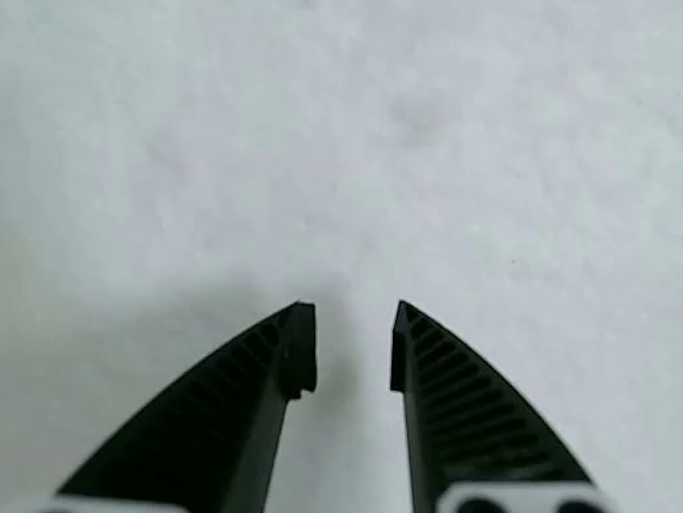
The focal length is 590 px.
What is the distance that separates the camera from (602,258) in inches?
5.64

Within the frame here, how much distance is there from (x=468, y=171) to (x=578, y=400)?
2.36 inches

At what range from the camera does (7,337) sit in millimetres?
145

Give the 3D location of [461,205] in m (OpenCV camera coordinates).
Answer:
(0.030, -0.012, 0.146)

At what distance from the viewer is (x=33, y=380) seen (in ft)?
0.471

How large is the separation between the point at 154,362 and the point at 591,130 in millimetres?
121

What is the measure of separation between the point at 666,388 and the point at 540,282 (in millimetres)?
37

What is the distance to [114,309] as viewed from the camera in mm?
145

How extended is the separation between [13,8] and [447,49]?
0.114m

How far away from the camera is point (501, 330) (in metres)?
0.142

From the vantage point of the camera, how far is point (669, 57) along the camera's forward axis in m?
0.148

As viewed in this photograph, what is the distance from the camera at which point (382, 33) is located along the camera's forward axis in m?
0.151

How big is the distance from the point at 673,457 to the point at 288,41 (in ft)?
0.447

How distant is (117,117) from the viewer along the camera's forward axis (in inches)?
5.93

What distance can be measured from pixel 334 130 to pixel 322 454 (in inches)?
3.08

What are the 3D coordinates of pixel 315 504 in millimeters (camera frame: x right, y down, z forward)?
(-6, 57, 139)

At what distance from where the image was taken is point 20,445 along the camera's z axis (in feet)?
0.466

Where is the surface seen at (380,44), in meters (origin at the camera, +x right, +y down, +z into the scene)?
(0.010, -0.054, 0.151)
